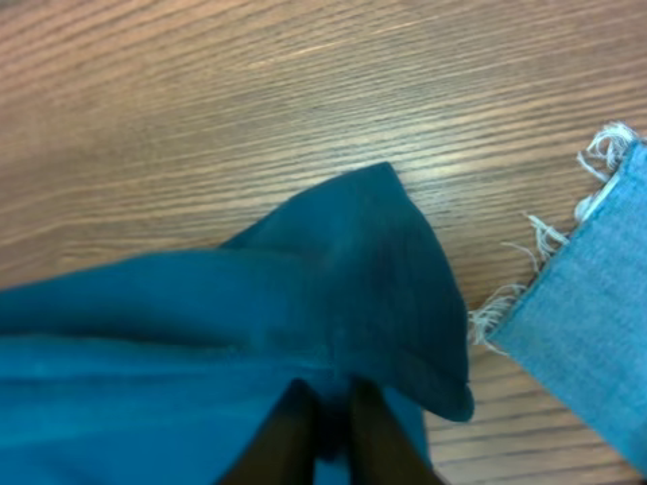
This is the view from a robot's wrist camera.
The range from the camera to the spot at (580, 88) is 21.5 centimeters.
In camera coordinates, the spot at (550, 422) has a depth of 22.0 centimeters.
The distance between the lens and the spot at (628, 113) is 21.0 centimeters.
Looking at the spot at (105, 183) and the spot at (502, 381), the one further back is the spot at (105, 183).
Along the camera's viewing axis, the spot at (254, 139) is 25.3 centimeters out.
